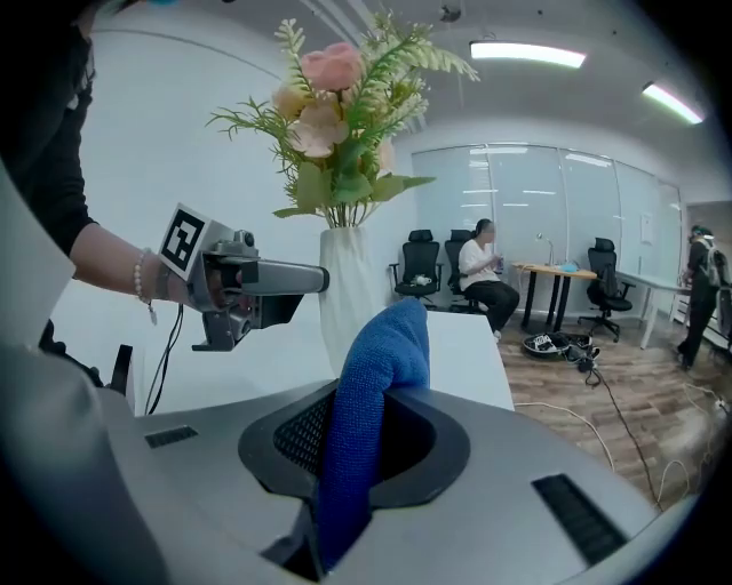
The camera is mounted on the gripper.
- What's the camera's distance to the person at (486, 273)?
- 1709mm
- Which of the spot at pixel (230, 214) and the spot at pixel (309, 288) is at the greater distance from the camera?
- The spot at pixel (230, 214)
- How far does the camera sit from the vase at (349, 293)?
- 165mm
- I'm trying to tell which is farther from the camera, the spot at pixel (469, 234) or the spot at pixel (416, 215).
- The spot at pixel (416, 215)
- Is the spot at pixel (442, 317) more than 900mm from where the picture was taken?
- No
